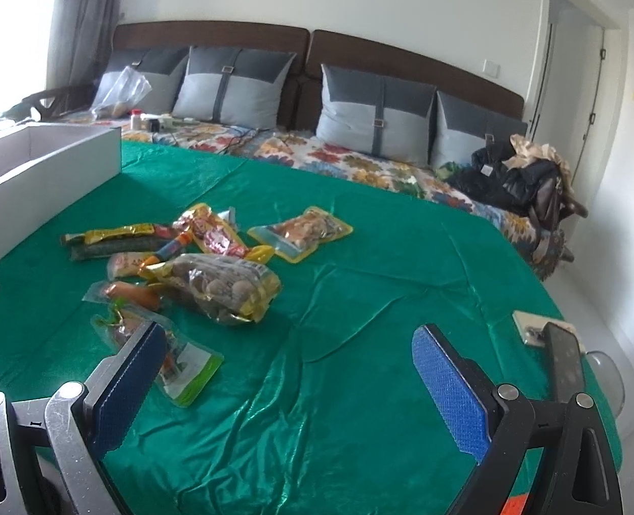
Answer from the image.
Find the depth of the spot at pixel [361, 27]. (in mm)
1305 mm
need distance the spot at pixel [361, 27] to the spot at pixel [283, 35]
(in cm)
41.9 cm
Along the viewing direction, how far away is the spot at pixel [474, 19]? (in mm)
1206 mm
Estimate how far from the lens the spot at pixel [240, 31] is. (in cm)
129.9 cm
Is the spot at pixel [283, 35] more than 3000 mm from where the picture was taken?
no
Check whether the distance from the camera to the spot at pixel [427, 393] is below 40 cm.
yes
